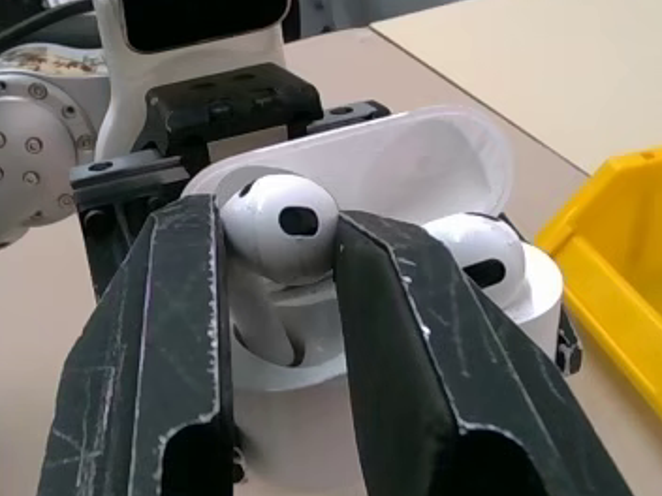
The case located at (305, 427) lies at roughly 12 cm from the camera.
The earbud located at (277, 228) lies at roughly 10 cm from the camera.
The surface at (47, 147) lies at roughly 24 cm from the camera.
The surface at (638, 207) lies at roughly 39 cm from the camera.
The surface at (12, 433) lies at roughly 36 cm from the camera.
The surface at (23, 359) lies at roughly 40 cm from the camera.
